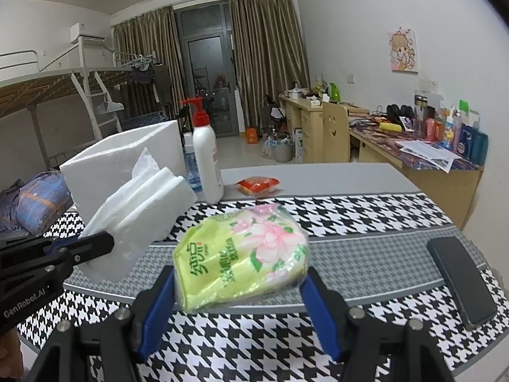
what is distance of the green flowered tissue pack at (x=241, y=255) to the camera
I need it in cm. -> 10.9 cm
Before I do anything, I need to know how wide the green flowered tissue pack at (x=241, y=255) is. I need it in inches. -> 2.8 in
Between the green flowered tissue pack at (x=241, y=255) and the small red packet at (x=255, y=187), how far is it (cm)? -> 31.4 cm
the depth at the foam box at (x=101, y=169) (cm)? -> 26.9 cm
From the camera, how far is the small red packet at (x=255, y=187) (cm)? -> 41.4 cm
